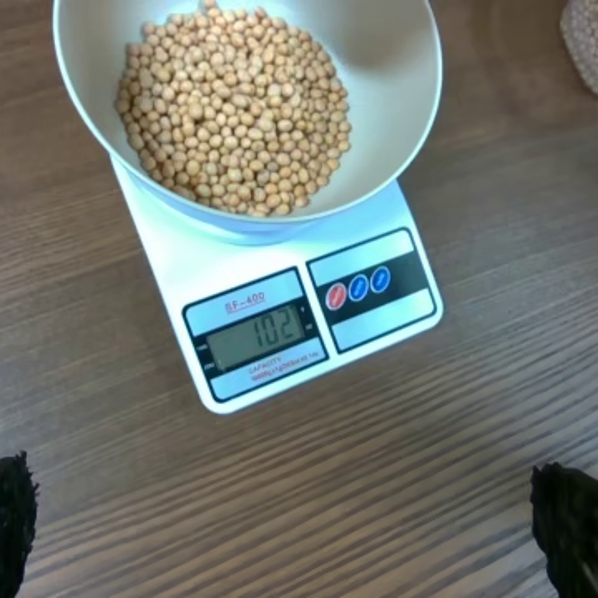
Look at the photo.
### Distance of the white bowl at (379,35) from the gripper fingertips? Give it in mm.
252 mm

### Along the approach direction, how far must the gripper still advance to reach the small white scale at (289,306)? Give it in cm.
19.6 cm

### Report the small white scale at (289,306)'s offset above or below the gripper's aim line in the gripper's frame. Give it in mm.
63 mm down

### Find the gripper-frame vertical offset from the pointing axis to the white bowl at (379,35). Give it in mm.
73 mm up

